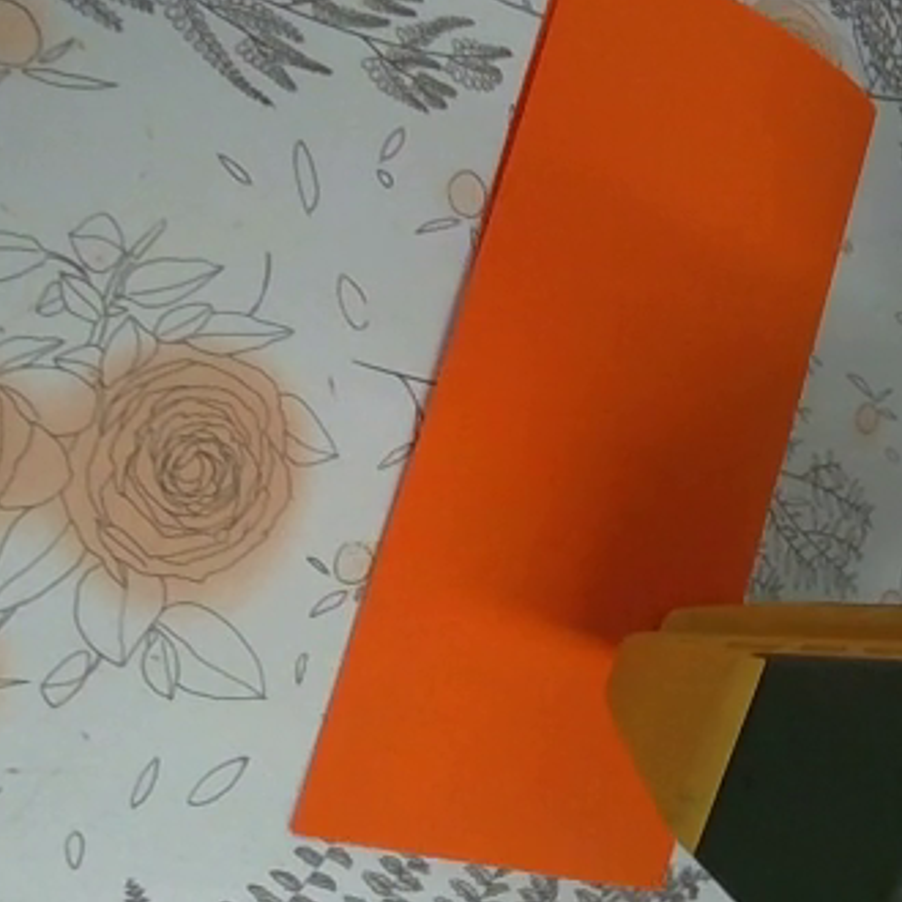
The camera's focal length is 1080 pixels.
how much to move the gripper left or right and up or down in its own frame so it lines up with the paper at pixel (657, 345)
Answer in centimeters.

Move 4.8 centimeters right and 2.1 centimeters down.

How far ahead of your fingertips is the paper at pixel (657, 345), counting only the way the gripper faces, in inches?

Something like 6.1 inches.

